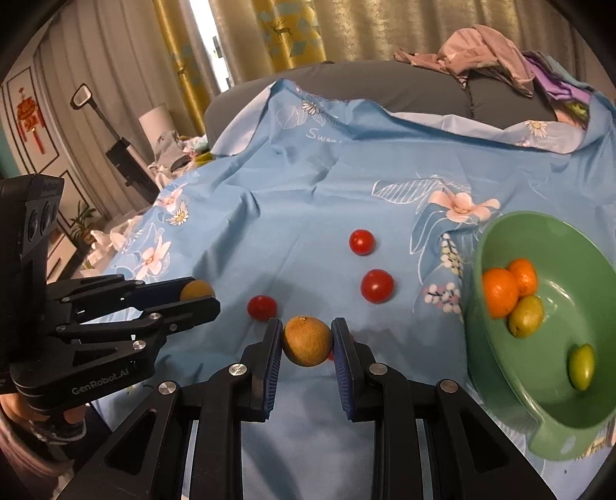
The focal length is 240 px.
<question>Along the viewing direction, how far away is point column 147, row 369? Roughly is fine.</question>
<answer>approx. 3 in</answer>
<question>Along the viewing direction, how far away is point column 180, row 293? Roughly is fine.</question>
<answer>approx. 6 in</answer>
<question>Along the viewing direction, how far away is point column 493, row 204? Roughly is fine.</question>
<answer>approx. 9 in</answer>
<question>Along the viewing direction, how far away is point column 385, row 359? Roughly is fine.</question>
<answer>approx. 7 in</answer>
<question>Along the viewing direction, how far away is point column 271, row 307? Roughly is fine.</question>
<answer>approx. 9 in</answer>
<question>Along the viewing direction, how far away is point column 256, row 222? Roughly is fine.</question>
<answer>approx. 14 in</answer>
